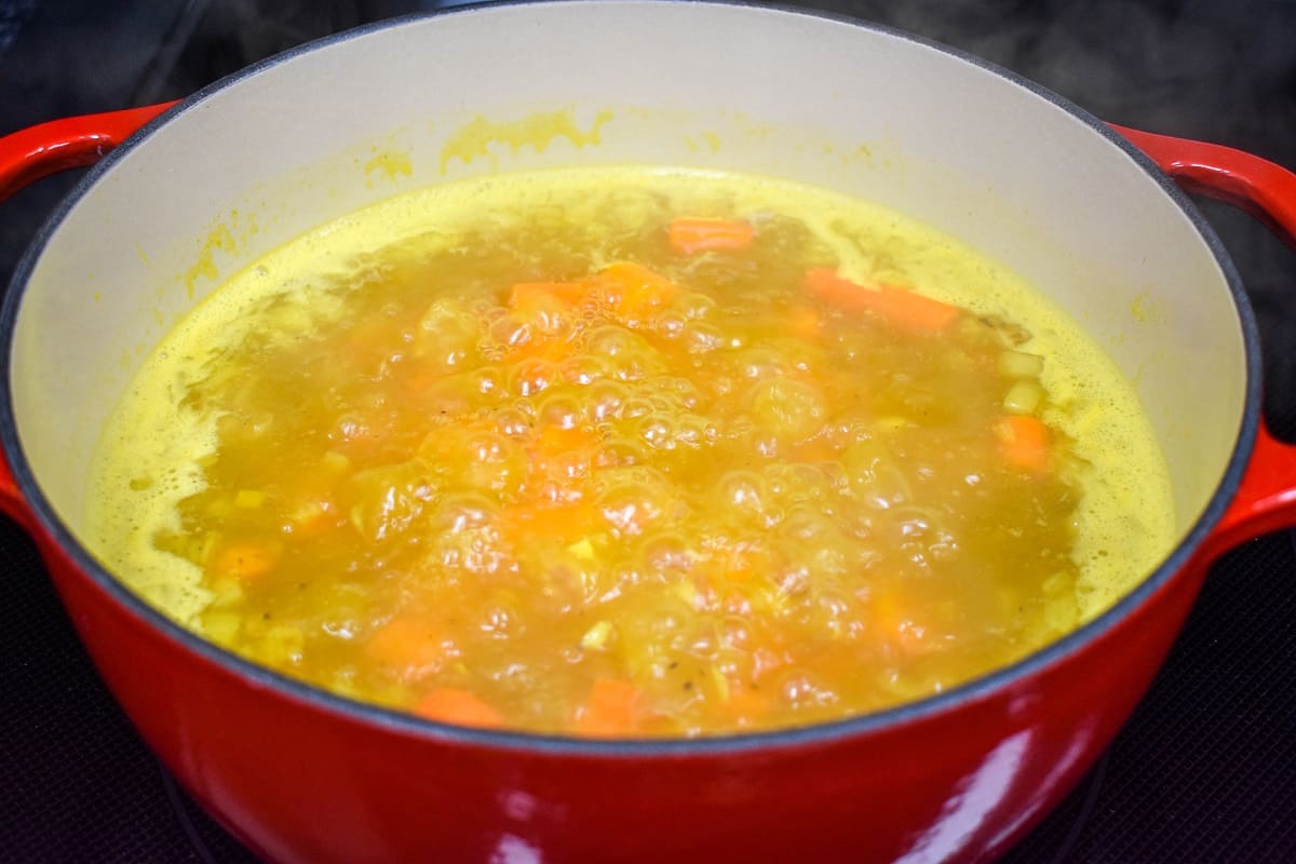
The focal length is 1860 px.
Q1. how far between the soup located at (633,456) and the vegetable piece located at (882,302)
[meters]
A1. 0.088 m

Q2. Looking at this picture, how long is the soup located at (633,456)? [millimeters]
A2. 230 mm

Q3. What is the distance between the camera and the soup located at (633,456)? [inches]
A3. 15.7 in

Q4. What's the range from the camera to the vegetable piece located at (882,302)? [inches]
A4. 17.7 in

